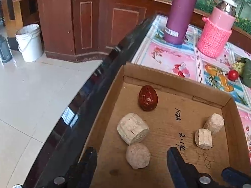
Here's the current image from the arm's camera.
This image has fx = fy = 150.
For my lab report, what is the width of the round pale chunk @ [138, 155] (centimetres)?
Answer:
2.7 cm
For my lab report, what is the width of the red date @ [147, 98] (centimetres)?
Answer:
3.0 cm
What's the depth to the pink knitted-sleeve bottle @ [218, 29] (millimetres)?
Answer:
319 mm
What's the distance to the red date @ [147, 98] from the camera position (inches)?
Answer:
8.6 in
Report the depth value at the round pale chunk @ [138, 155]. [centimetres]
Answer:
16.2 cm
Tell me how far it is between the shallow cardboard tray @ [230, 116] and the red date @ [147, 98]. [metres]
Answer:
0.152 m
